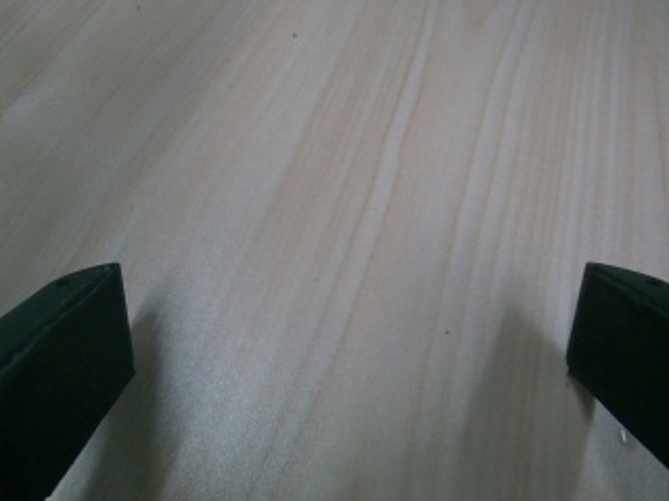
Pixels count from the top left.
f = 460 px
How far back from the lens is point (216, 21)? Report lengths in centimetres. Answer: Close to 14.5 cm.
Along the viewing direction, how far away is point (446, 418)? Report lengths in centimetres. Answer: Depth: 9.6 cm.
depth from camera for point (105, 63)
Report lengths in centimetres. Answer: Point (105, 63) sits about 13.4 cm away.
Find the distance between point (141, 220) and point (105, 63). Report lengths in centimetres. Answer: Approximately 5.9 cm.
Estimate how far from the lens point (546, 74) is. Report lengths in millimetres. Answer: About 144 mm from the camera.
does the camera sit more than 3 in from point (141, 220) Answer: Yes.
